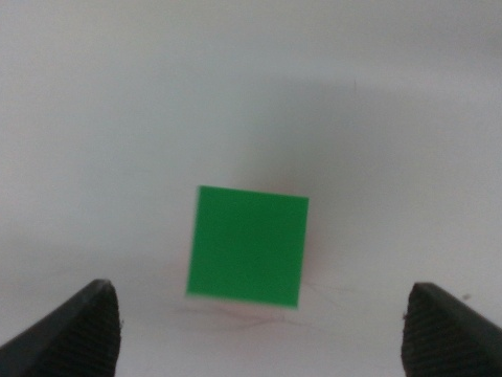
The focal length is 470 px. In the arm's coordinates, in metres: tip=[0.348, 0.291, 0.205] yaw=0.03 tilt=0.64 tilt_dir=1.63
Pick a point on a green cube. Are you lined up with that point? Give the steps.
Green cube: pixel (251, 223)
Spot straight below the gripper: (252, 326)
Gap right in the picture ~ -0.001 m
Gap up in the picture ~ 0.041 m
Picture right, in the arm's axes = (cos(yaw), sin(yaw)) = (cos(0.03), sin(0.03)) = (1.000, 0.030)
Picture up, in the arm's axes = (-sin(yaw), cos(yaw)) = (-0.030, 1.000)
Move = gap right * picture right + gap up * picture up = -0.001 * (1.000, 0.030) + 0.041 * (-0.030, 1.000) = (-0.002, 0.041) m
Goal = tip + move = (0.348, 0.291) + (-0.002, 0.041) = (0.346, 0.332) m
Distance to move = sqrt((-0.002)**2 + 0.041**2) = 0.041 m
Lined up (within 0.02 m)? 0.041 >= 0.02, so no
